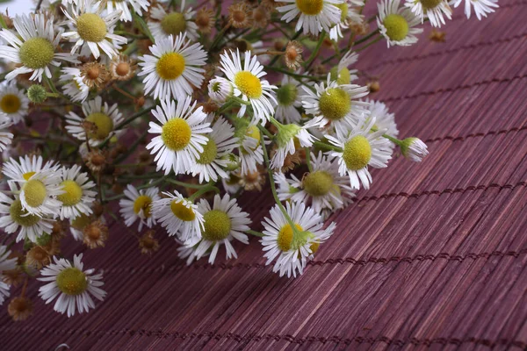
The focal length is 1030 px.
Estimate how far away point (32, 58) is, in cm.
25.4
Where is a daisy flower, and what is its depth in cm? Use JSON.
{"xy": [178, 135], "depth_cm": 24.2}
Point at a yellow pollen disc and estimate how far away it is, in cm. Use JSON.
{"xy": [357, 153], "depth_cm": 24.9}
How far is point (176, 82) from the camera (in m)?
0.258
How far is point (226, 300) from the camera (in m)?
0.248
